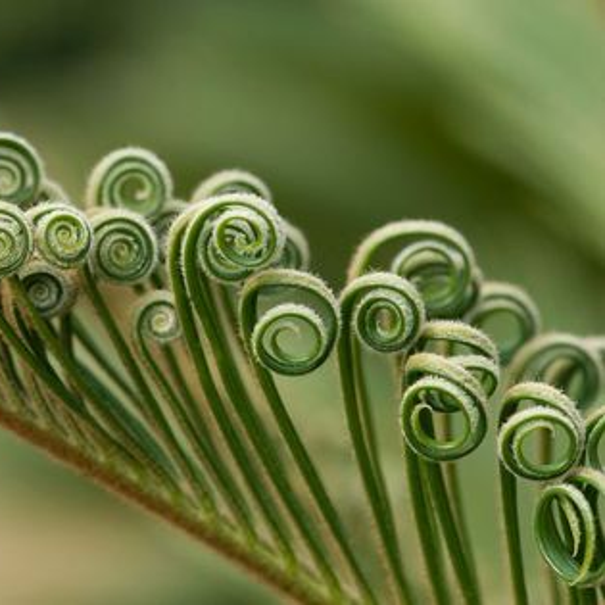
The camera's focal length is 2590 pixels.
* **the fiddlehead near [233, 260]_width (cm):** 1.1
* **lens-to-pale green spiral near [425, 264] distance (cm):** 26.6
* **the pale green spiral near [425, 264] tip-to-tip length (cm):** 1.3
* **the fiddlehead near [233, 260] max extent (cm):** 3.8
* **object length the thin green stem near [146, 392] (cm):** 2.6
